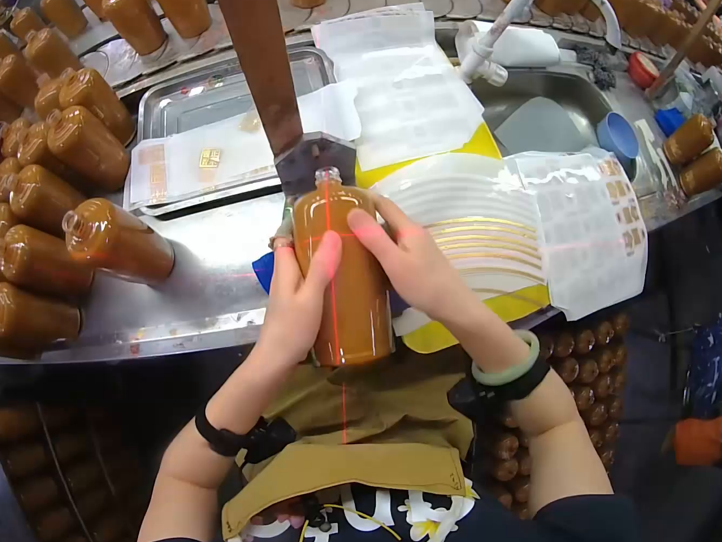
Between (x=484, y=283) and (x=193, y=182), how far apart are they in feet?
1.464

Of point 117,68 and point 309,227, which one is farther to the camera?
point 117,68

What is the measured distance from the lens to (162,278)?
1.391 feet

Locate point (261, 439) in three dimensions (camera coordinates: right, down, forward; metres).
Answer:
(-0.101, 0.182, 0.312)

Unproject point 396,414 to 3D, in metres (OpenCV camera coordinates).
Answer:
(0.051, 0.191, 0.416)

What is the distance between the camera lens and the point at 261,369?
0.274 m

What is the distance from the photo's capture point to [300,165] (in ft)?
1.288

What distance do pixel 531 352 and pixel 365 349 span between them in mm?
164

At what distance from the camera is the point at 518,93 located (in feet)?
2.586

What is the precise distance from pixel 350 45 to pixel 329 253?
0.411m

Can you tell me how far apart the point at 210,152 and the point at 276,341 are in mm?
340

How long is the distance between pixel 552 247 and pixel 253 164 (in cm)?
47.7

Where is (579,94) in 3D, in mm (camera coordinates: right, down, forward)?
(684, -504, 744)

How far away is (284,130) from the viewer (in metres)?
0.316

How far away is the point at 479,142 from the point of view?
0.480 metres

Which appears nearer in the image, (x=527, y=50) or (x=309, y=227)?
(x=309, y=227)

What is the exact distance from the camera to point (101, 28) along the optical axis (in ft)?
1.509

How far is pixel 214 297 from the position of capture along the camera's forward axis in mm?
425

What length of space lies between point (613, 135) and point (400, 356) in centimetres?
62.3

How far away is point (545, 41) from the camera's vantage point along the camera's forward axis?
0.475m
